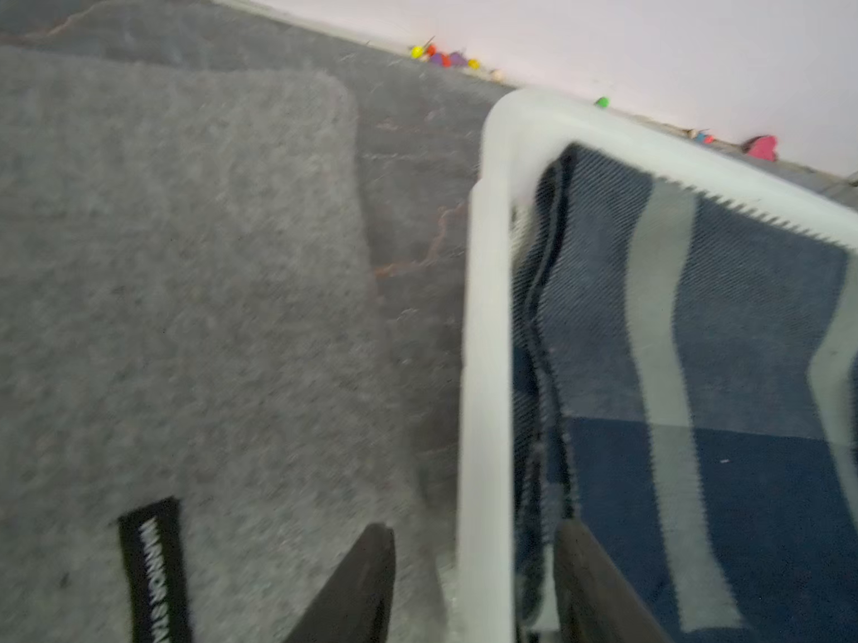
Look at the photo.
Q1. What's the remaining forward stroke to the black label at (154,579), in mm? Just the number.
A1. 17

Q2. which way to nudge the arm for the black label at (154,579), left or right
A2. left

